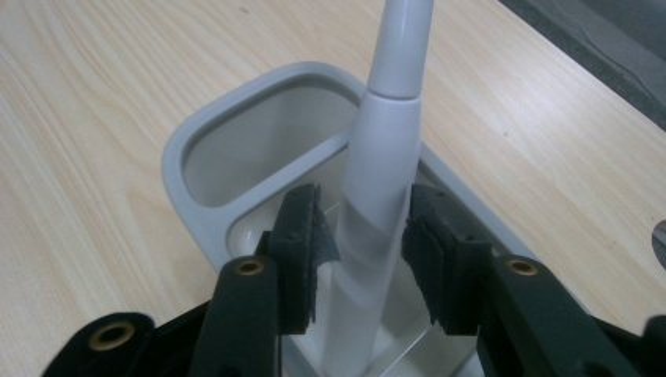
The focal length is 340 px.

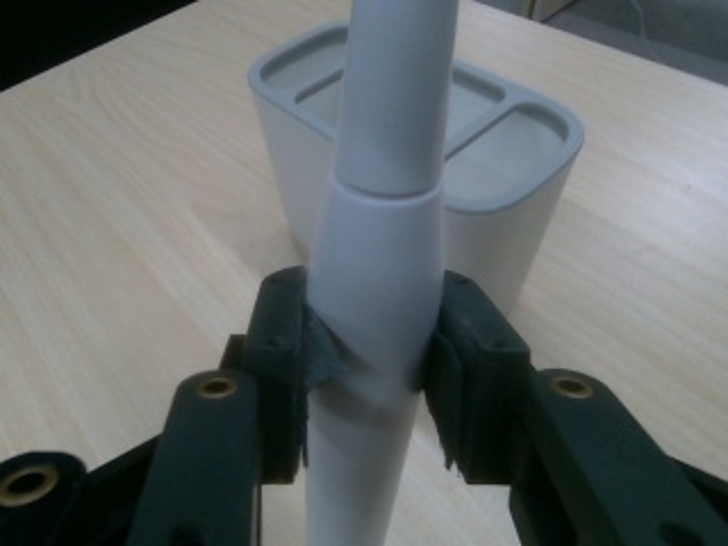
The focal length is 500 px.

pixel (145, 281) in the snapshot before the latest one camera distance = 20 cm.
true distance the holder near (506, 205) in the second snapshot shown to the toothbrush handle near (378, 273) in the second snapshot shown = 11 cm.
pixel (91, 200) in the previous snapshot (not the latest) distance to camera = 21 cm.
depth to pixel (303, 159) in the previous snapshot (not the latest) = 11 cm.
